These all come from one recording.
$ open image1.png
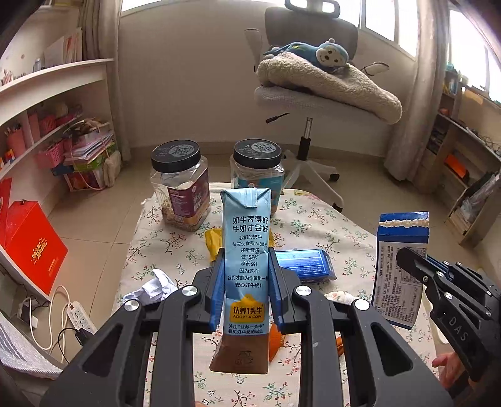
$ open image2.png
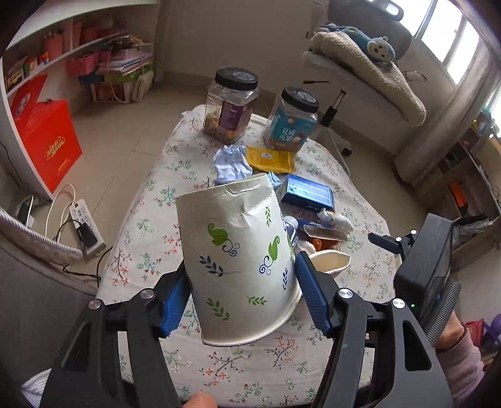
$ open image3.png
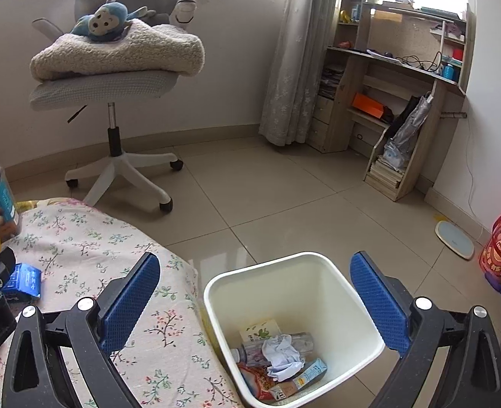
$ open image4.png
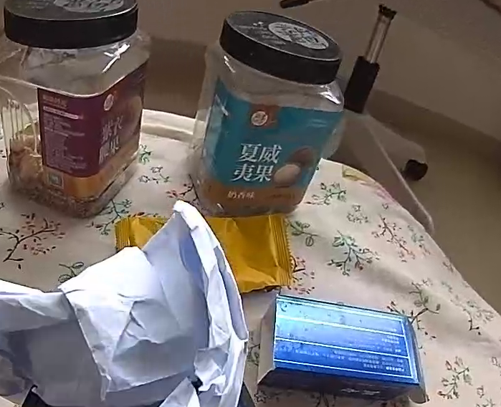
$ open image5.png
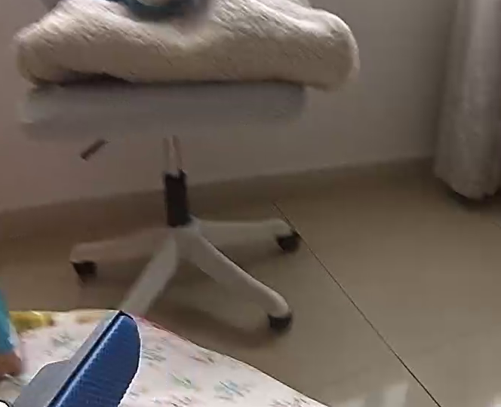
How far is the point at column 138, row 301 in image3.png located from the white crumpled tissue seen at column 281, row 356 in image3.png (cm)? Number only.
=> 39.7
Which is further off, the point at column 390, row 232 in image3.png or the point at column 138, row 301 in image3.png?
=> point at column 390, row 232 in image3.png
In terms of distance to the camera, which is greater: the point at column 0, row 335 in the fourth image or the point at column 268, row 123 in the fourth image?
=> point at column 268, row 123 in the fourth image
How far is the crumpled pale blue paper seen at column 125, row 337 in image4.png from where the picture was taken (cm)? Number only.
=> 8.3
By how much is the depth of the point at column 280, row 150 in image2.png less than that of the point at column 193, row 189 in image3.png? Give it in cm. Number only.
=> 51.3
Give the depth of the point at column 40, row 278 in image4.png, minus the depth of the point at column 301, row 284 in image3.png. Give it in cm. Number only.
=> -13.3
